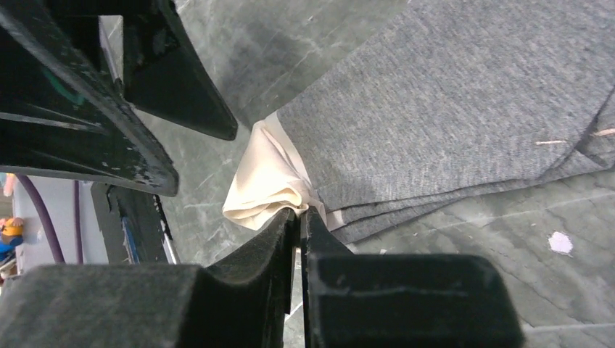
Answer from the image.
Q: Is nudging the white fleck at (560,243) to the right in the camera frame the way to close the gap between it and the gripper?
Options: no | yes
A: no
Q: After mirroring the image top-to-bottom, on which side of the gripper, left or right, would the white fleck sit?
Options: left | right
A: right
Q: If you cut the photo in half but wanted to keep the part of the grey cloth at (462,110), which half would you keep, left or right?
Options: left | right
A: right
